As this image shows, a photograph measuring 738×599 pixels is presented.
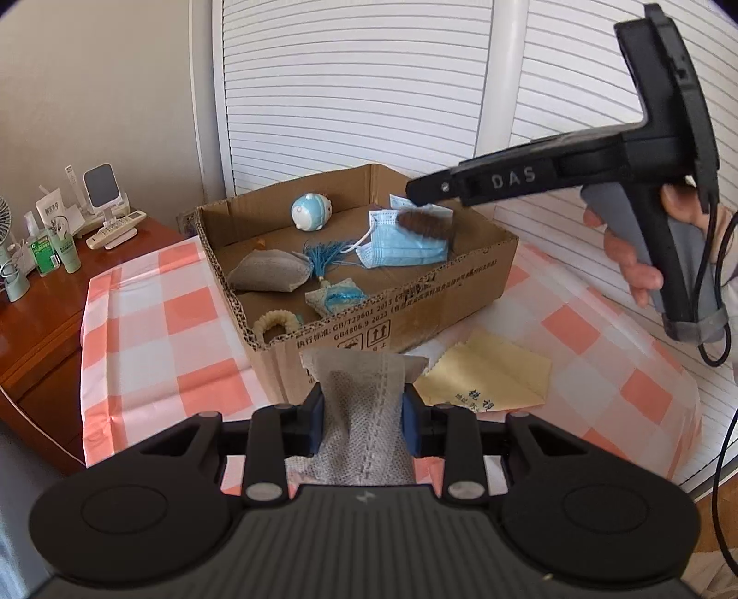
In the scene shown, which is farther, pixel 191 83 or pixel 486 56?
pixel 191 83

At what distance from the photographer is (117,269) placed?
0.374 metres

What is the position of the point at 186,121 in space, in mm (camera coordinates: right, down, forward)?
(-504, -528, 766)

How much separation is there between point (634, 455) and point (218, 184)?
44.73 inches

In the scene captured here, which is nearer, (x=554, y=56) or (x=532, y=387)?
(x=532, y=387)

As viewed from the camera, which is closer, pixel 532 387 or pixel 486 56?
pixel 532 387

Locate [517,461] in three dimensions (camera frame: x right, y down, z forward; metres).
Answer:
(0.038, 0.038, 0.075)

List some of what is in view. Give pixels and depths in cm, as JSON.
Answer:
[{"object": "grey fabric pouch", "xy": [365, 406], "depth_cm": 13.5}, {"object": "checked cloth", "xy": [152, 332], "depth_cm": 29.7}, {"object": "open cardboard box", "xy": [415, 295], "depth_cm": 24.7}, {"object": "blue plush toy", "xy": [310, 213], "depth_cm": 39.2}, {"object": "yellow cloth", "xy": [489, 373], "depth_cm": 26.7}, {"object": "tassel sachet", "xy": [335, 297], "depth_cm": 29.4}]

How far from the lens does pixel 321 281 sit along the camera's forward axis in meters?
0.316

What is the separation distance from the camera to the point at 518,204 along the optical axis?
492 millimetres

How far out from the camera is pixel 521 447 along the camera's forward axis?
7.4 cm

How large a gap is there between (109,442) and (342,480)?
0.705 feet

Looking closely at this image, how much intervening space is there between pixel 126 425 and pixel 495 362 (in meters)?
0.315

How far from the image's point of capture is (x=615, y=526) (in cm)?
4.0

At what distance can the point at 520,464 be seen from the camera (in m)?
0.072

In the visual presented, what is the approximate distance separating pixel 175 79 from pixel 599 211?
0.996m

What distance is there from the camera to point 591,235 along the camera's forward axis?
1.448ft

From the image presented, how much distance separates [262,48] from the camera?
0.612 metres
